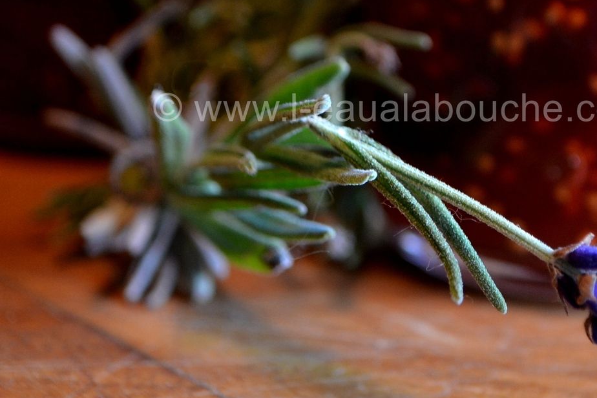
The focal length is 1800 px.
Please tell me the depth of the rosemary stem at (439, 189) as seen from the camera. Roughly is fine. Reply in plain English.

Measured from the camera, the rosemary stem at (439, 189) is 24 cm away.

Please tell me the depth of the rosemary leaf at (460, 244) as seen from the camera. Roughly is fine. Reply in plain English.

Measured from the camera, the rosemary leaf at (460, 244) is 24 cm away.

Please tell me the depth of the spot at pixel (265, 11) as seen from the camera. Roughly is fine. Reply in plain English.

Measured from the camera, the spot at pixel (265, 11) is 32 cm away.

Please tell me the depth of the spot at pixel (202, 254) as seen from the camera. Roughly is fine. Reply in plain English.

Measured from the camera, the spot at pixel (202, 254) is 30 cm away.

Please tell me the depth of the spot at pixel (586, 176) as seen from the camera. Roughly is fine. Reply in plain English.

Measured from the camera, the spot at pixel (586, 176) is 28 cm away.

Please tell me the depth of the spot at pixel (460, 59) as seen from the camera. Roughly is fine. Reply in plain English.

Measured from the camera, the spot at pixel (460, 59) is 29 cm away.

